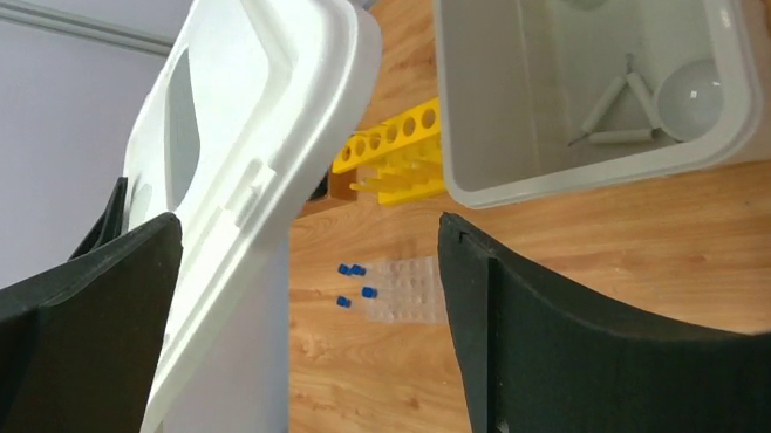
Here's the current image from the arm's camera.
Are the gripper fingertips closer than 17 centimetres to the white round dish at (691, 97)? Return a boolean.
False
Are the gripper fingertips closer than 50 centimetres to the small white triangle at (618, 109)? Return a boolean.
True
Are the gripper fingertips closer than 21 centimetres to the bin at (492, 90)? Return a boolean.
False
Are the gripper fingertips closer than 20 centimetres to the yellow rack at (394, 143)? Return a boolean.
False
